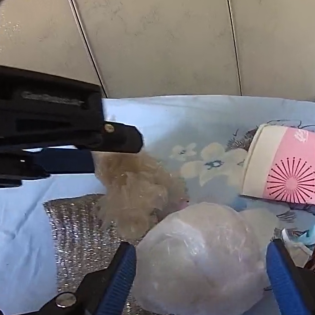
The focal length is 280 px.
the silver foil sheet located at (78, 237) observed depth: 18.4 cm
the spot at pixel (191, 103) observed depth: 27.1 cm
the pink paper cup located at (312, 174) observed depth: 14.6 cm
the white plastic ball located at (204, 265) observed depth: 10.9 cm
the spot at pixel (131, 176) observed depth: 18.4 cm
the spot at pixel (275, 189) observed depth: 16.1 cm
